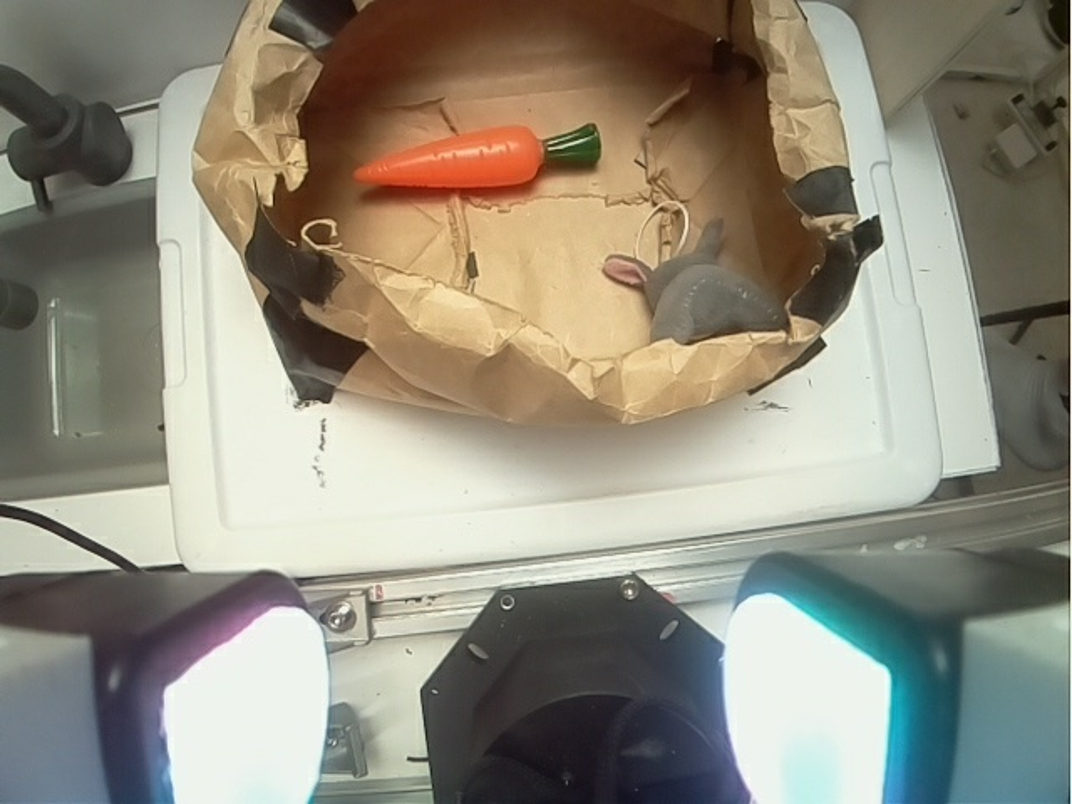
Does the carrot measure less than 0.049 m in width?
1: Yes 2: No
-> 1
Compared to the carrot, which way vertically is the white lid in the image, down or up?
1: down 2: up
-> 1
